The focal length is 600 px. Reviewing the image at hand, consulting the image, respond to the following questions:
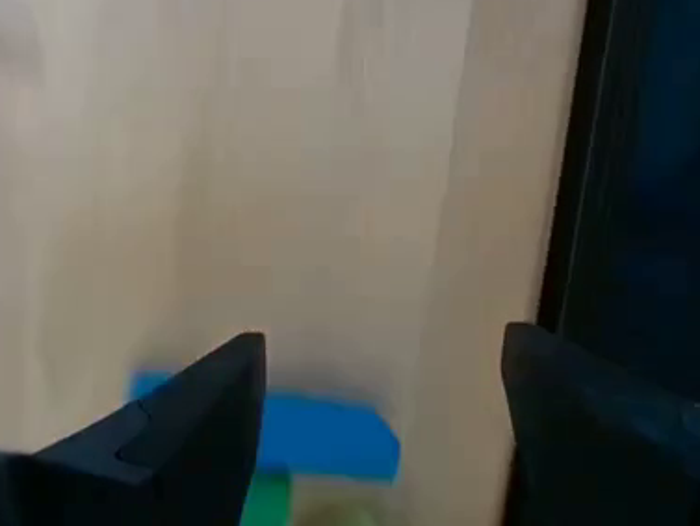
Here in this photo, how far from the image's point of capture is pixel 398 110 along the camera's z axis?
0.731 ft

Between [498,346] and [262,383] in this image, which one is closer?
[262,383]

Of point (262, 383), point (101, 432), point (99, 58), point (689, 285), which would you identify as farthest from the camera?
point (689, 285)

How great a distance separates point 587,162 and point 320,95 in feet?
0.370

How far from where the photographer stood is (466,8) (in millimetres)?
224

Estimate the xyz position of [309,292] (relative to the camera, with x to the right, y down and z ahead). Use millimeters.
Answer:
(-16, 11, 223)

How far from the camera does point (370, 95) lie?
8.60 inches

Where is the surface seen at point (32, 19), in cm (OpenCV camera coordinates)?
(-10.1, -7.7, 18.1)

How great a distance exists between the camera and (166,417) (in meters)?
0.067

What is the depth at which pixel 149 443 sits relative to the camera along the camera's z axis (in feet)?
0.199

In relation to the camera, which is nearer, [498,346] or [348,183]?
[348,183]

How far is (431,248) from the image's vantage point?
0.236 metres

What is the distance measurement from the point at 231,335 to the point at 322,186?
0.063m

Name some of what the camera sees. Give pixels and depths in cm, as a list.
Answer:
- blue block (299,433): 20.0 cm

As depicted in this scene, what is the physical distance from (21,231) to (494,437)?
20.1cm

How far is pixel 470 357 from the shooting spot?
0.249 meters

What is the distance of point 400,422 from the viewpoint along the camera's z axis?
24.4 centimetres

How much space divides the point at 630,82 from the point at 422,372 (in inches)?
5.67
